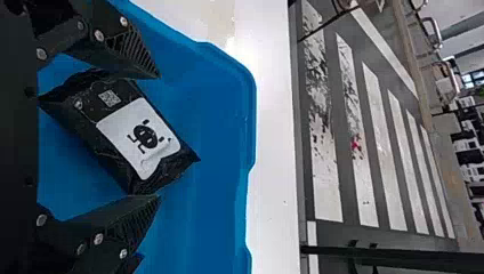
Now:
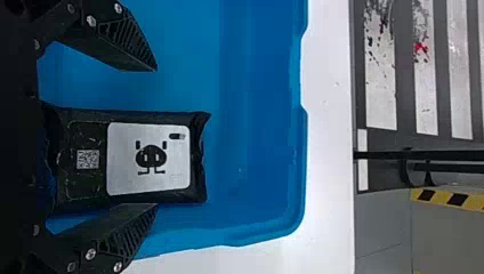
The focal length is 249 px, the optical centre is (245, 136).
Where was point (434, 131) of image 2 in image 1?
[375, 223]
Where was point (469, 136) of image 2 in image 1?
[405, 228]
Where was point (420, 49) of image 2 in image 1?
[356, 148]
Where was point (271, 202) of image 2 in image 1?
out of view
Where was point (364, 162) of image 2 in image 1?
[315, 257]
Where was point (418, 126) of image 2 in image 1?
[361, 218]
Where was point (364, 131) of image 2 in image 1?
[313, 224]
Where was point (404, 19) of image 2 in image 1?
[341, 123]
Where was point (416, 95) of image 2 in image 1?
[356, 188]
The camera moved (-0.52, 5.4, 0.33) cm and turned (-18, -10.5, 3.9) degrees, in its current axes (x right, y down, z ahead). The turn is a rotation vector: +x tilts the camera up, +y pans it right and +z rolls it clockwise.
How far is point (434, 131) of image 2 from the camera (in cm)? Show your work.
Same point in image 1: (375, 223)
Lens distortion: small
Corrected for the turn = (375, 223) rotated by (18, 10.5, -3.9) degrees = (434, 136)
Disparity in y = 136 - 131 = 5 px, too small to triangulate
Estimated depth ≈ 226.2 cm
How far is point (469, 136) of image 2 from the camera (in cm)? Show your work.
Same point in image 1: (405, 228)
Lens distortion: small
Corrected for the turn = (405, 228) rotated by (18, 10.5, -3.9) degrees = (470, 139)
Disparity in y = 139 - 136 = 3 px, too small to triangulate
Estimated depth ≈ 272.2 cm
